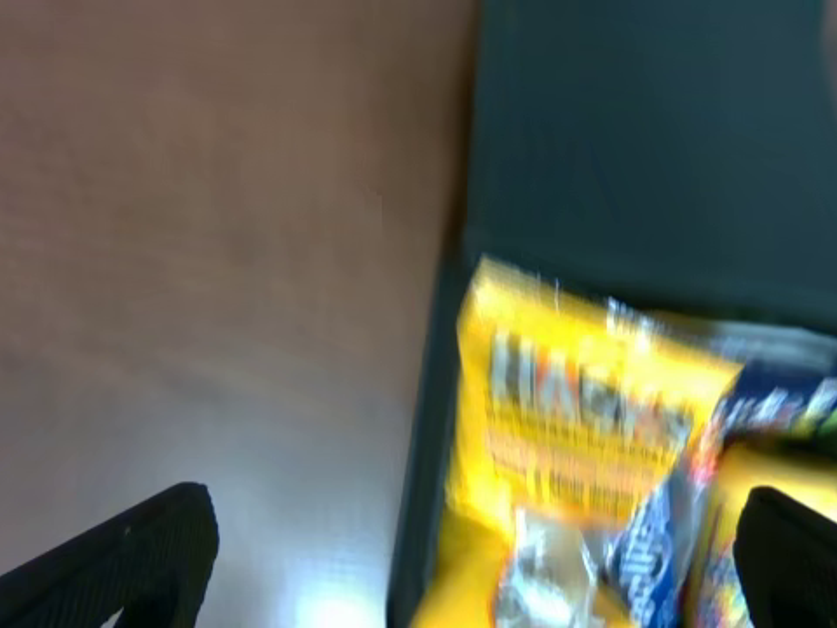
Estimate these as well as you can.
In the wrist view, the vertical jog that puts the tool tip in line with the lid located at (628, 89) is 4.8 cm up.
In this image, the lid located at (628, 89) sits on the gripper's right.
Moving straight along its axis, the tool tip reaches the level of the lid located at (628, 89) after 25.1 cm.
